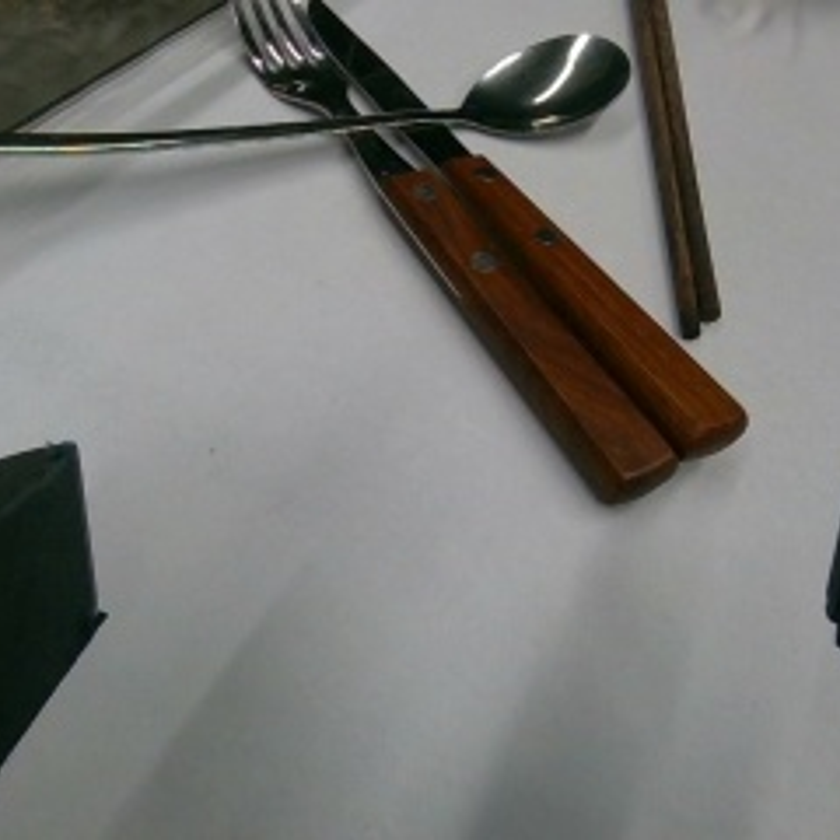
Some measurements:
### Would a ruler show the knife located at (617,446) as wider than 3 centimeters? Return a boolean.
False

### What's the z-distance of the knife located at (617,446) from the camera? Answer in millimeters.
Looks like 143 millimeters.

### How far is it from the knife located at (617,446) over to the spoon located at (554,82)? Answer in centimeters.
Roughly 12.5 centimeters.

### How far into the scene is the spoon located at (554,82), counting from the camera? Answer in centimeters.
Approximately 21.5 centimeters.

